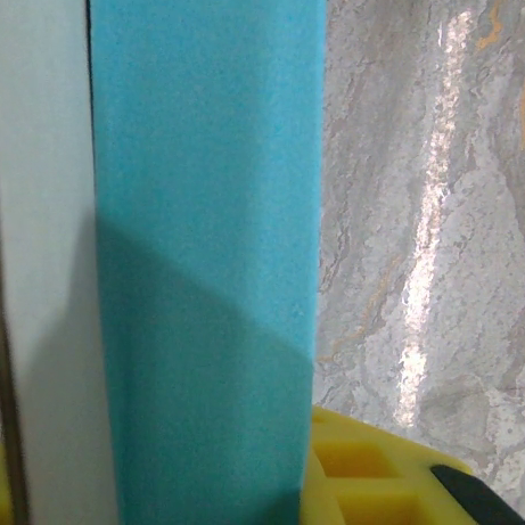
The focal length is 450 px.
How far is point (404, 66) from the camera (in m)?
0.169
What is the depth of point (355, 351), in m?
0.184
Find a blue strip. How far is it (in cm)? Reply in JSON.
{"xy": [207, 64], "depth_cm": 5.3}
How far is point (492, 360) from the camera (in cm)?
18.0
